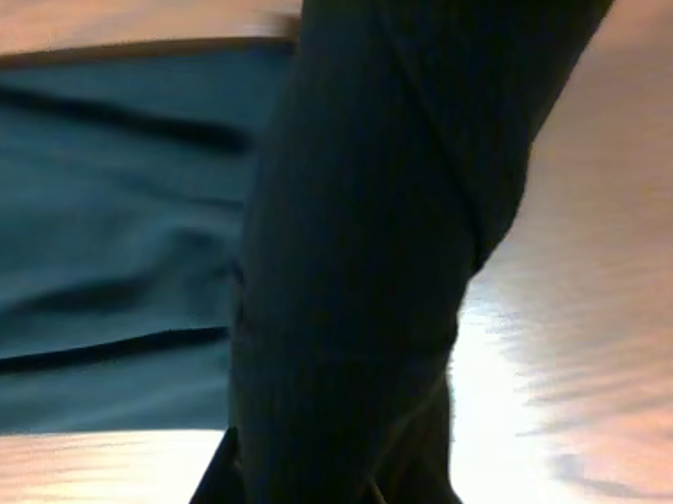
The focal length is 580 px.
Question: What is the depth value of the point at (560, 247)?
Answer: 224 millimeters

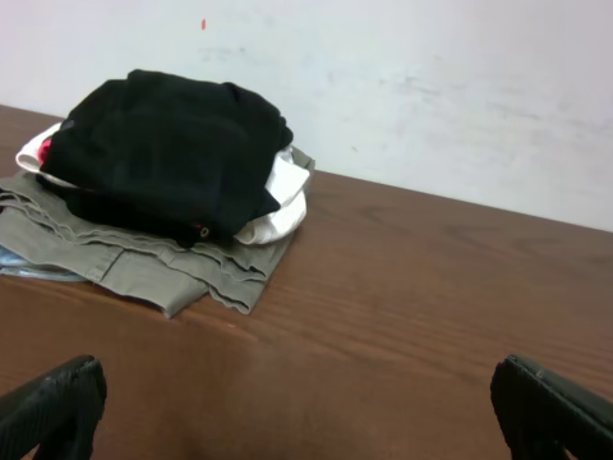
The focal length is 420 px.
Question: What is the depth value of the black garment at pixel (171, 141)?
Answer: 349 millimeters

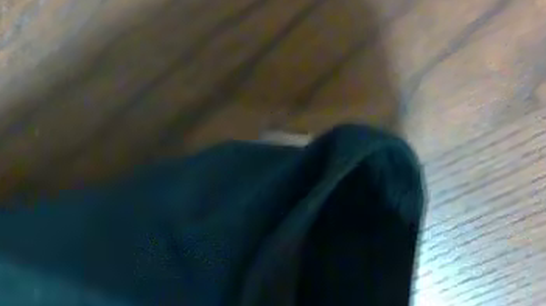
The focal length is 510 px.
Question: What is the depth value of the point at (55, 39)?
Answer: 154 millimeters

